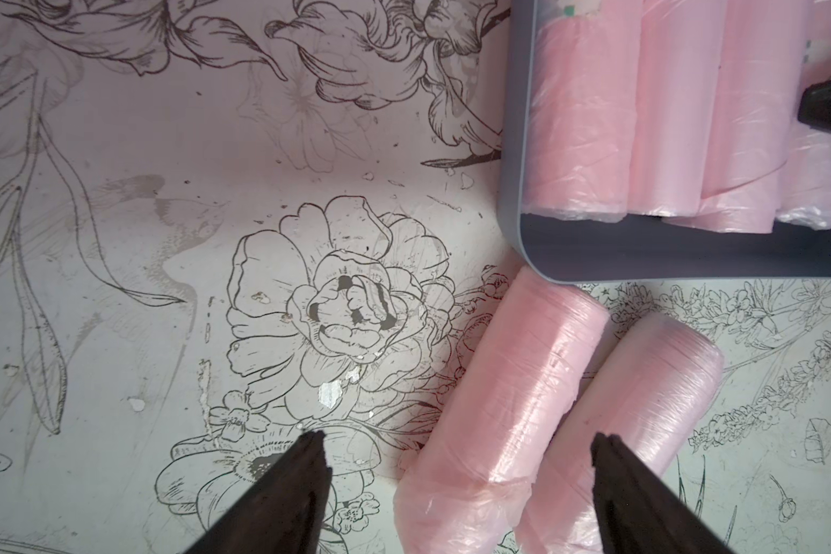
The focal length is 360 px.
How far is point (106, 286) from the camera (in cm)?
14.9
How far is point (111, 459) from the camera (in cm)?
15.9
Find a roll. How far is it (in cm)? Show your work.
Location: (463, 490)
Opposite edges: (448, 404), (541, 456)
Span in pixels = √((541 - 448)² + (456 - 404)²) = 107 px
Actual span ≈ 4.7 cm
Depth = focal length · actual span / span in pixels = 360 · 4.7 / 107 = 15.8 cm
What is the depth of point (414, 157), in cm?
17.3
